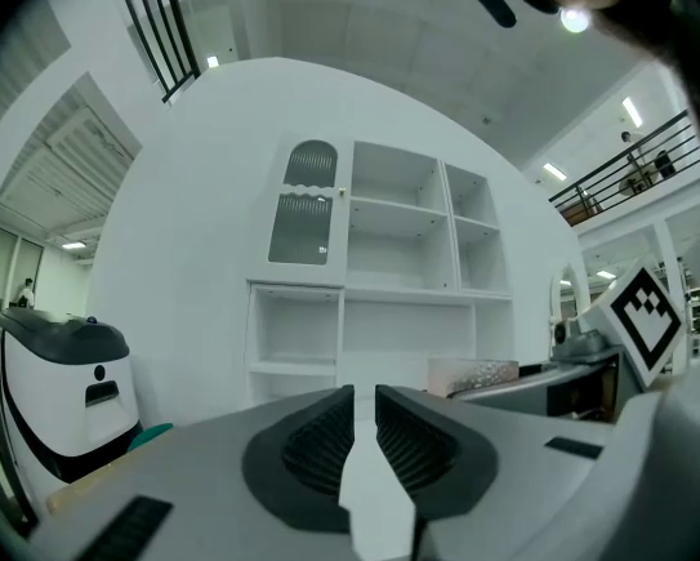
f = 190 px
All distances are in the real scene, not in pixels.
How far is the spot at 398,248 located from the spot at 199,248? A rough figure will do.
36 inches
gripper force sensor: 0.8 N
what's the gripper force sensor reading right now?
the gripper force sensor reads 0.8 N.
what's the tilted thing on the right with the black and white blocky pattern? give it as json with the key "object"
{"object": "fiducial marker"}
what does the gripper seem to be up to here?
it isn't clear, but the gripper seems to be facing a white shelving unit without holding any obvious object.
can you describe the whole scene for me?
it's a wide fisheye view of a bright, mostly white indoor space, with a white cabinet and shelving unit against the wall in the middle. dark ribbed gripper fingers are in the foreground, with a white and black machine on the left and a black and white patterned marker on the right. an upper level with dark railings shows at the top right.
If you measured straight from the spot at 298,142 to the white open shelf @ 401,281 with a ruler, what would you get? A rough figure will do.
29 inches
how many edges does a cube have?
twelve edges
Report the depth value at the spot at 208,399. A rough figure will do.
24 inches
